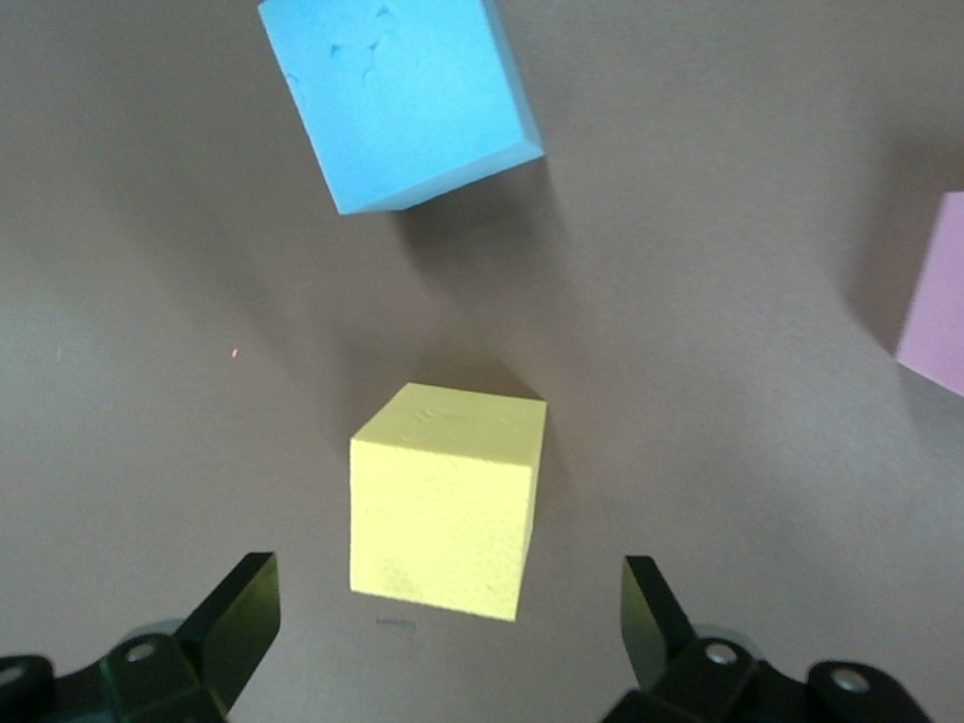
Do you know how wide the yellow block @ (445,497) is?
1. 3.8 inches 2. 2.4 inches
2. 2.4 inches

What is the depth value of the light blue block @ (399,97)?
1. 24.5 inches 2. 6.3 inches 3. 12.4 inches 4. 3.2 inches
2. 6.3 inches

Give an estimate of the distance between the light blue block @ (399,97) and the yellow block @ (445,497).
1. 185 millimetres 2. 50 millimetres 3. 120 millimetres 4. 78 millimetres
3. 120 millimetres

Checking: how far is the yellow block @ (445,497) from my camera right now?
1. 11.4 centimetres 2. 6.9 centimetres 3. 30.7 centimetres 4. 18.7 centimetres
4. 18.7 centimetres

